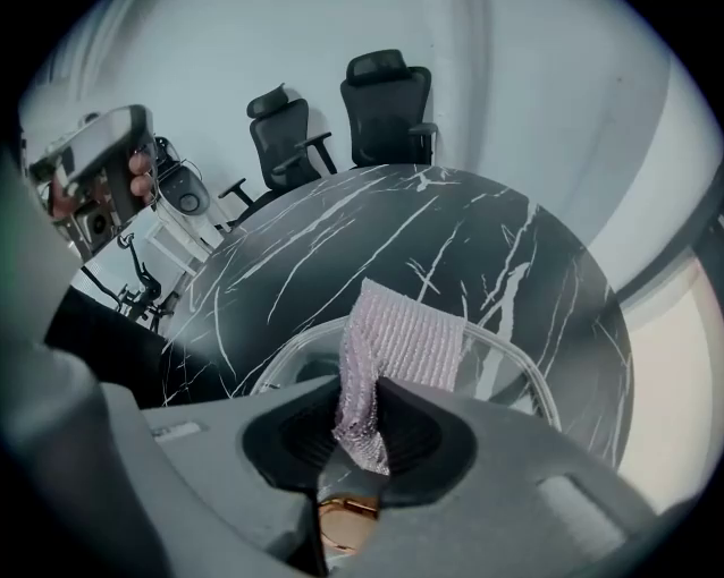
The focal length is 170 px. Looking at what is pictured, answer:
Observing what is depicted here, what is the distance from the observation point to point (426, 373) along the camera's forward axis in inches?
4.31

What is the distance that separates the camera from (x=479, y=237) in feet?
0.667

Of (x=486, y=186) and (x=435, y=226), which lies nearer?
(x=435, y=226)

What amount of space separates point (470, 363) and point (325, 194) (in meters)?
0.394

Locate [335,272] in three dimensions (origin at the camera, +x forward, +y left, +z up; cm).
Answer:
(21.7, 3.4, 2.1)

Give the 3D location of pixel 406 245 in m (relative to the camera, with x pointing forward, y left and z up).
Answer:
(0.219, -0.060, 0.058)

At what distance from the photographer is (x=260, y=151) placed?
0.955m

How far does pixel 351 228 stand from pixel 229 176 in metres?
1.729

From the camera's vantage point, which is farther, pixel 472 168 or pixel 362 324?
pixel 472 168

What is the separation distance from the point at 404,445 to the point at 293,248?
0.912 feet

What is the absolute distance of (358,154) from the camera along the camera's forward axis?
95.7cm

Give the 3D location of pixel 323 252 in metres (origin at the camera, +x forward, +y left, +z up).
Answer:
(0.242, 0.055, 0.054)

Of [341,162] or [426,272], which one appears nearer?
[426,272]

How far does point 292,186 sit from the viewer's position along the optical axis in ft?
3.732

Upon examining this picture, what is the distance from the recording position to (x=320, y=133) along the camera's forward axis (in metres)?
0.923

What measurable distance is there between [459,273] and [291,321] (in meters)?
0.204

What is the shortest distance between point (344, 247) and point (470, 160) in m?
0.984

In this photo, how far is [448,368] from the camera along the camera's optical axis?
0.359 ft

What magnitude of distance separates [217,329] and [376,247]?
0.868 feet

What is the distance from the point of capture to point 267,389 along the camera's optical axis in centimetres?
15.1

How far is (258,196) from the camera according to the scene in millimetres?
1308

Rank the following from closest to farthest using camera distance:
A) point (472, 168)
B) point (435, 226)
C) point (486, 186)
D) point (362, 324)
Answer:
point (362, 324)
point (435, 226)
point (486, 186)
point (472, 168)

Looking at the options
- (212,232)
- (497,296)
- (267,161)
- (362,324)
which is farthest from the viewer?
(212,232)
